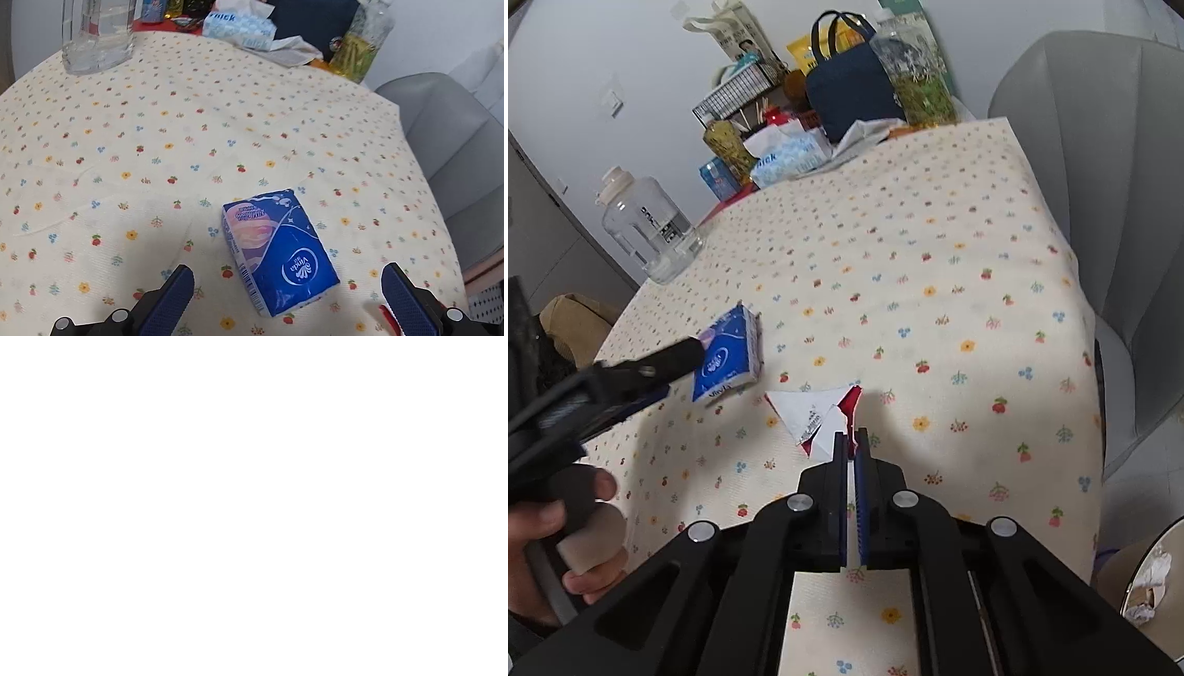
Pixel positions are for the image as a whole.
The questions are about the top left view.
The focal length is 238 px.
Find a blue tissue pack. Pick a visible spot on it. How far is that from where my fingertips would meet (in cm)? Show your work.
Where the fingertips would meet: at (285, 261), depth ≈ 13.1 cm
Blue tissue pack: at (279, 254), depth ≈ 13.2 cm
Ahead = object depth - fingertip depth = 13.2 - 13.1 = 0.1 cm
Right of the fingertips ≈ -0.4 cm
Down from the fingertips ≈ -0.4 cm
Straight-line distance = √(ahead² + right² + down²) = √(0.1² + (-0.4)² + (-0.4)²) = 0.6 cm
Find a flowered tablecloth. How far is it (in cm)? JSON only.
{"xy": [132, 126], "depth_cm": 17.5}
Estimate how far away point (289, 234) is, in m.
0.140
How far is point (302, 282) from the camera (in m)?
0.126
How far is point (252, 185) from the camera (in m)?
0.183
